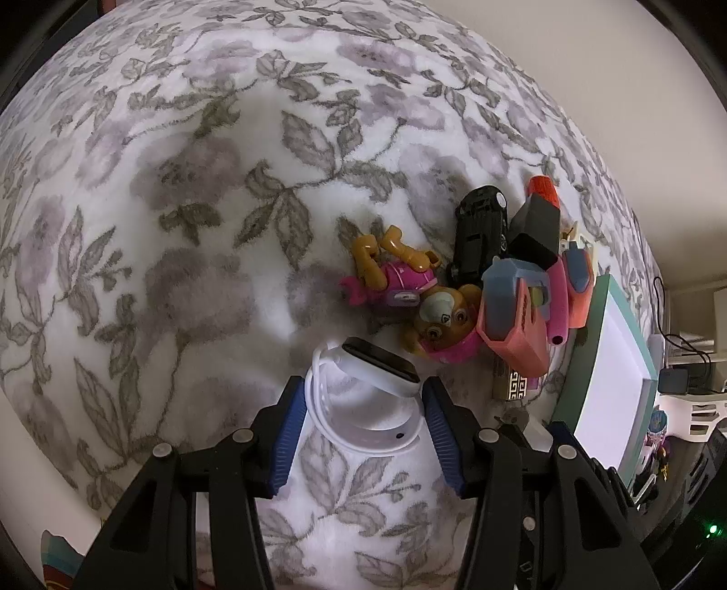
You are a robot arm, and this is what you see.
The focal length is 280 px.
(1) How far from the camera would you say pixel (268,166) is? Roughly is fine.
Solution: about 5 in
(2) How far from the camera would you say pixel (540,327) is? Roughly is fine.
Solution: about 5 in
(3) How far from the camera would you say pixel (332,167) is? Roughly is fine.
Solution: about 6 in
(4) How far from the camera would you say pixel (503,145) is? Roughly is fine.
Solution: about 8 in
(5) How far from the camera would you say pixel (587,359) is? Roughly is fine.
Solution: about 7 in
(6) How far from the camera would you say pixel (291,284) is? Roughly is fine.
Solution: about 5 in
